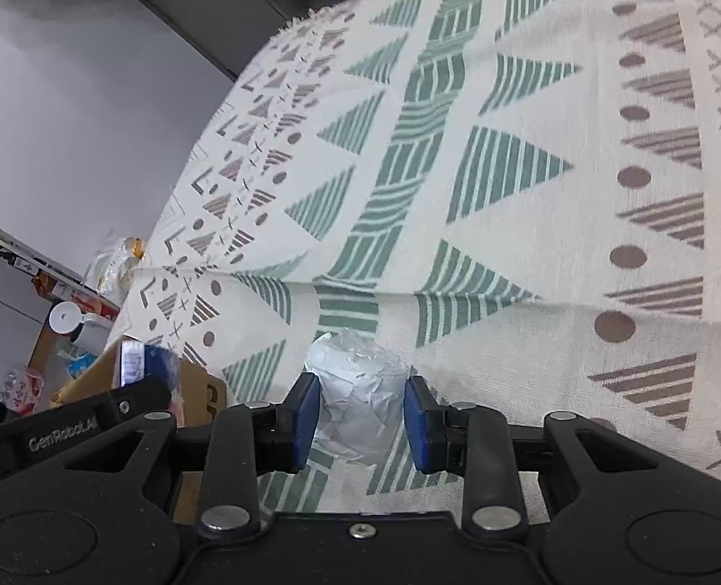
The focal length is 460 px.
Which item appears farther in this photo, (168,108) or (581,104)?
(168,108)

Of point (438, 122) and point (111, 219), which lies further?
point (111, 219)

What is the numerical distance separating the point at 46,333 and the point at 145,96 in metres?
1.57

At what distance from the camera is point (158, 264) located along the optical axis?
0.53 meters

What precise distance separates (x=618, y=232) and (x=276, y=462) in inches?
7.36

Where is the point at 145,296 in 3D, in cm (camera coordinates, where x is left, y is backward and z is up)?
(25.8, -51.3, -0.7)

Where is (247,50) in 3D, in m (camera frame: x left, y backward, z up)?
(0.393, -1.416, 0.837)

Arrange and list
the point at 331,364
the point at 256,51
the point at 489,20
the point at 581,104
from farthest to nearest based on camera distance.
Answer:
the point at 256,51 > the point at 489,20 > the point at 581,104 > the point at 331,364

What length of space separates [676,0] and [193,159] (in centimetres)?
58.5

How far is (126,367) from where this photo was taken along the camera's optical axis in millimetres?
210

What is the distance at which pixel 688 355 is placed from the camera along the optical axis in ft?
0.50

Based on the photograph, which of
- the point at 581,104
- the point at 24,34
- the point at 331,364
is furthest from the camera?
the point at 24,34

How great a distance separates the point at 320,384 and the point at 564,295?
12.6 cm

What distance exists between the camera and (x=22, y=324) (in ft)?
6.74

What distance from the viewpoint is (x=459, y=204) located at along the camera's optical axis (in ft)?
0.86

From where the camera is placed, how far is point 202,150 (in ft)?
1.90

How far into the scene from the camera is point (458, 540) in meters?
0.06

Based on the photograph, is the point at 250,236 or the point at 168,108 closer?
the point at 250,236

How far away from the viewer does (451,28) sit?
358 mm

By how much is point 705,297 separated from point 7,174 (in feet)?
5.06

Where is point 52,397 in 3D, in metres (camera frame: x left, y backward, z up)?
(1.363, -1.684, -0.479)

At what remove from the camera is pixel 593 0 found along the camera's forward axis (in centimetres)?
25.7

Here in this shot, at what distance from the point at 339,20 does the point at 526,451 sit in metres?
0.55
